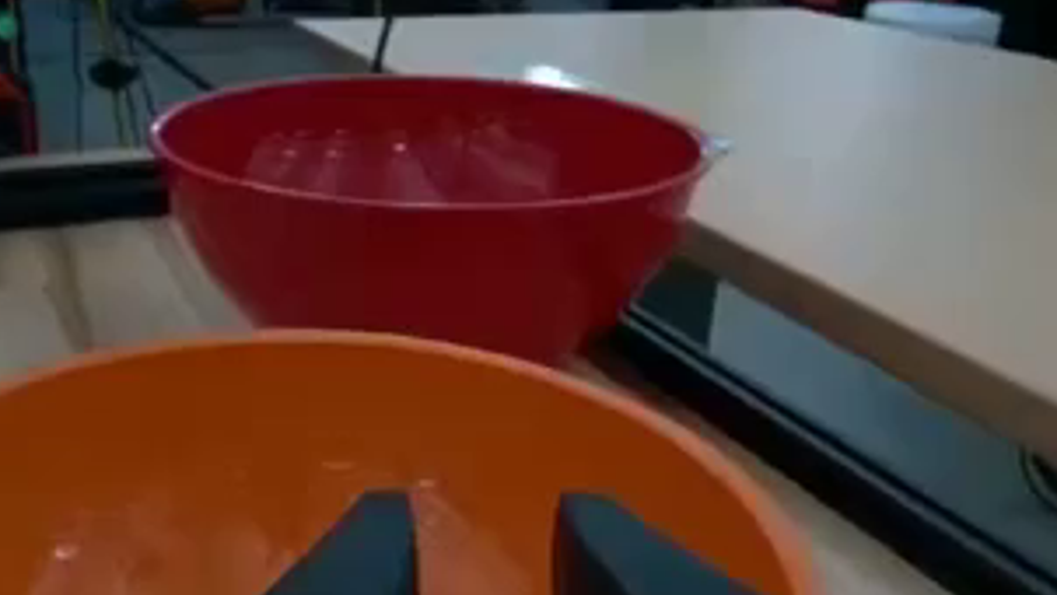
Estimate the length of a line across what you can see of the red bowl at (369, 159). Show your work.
True size ≈ 21.2 cm
Edge pixels: (167, 174), (677, 240)
Size in the image = √((677 − 167)² + (240 − 174)²) = 514 px
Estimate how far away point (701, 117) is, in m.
0.887
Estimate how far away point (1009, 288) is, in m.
0.552
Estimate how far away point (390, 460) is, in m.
0.338
